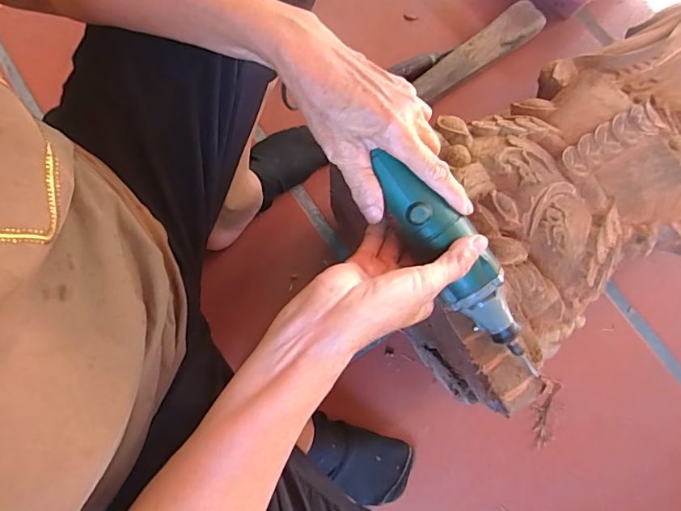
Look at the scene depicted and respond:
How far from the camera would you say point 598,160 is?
1.441ft

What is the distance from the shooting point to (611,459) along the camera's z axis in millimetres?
556

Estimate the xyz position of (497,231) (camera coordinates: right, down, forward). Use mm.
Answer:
(144, -22, 420)

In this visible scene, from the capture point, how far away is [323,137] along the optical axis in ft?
1.033

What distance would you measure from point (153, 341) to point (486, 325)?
9.64 inches

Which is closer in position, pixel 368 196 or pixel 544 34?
pixel 368 196

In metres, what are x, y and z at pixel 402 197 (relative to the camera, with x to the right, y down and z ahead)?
(0.045, -0.042, 0.332)

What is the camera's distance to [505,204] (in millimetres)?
424

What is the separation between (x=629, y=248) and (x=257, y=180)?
0.423 metres

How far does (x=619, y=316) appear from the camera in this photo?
60.2cm

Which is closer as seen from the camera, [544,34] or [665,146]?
[665,146]

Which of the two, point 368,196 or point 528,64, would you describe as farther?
point 528,64

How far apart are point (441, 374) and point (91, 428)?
0.387 metres

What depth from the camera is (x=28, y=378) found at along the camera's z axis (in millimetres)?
215

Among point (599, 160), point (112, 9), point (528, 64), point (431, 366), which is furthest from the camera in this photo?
point (528, 64)

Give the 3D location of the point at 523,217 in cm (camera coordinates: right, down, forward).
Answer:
(16.9, -3.5, 42.1)

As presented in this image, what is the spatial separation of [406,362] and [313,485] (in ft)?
1.023

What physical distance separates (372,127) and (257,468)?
0.221 metres

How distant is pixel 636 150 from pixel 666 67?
0.164 meters

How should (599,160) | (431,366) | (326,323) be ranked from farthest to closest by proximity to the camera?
(431,366)
(599,160)
(326,323)

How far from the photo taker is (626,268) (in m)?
0.610

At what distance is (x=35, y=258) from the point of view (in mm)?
218

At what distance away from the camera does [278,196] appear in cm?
64.9
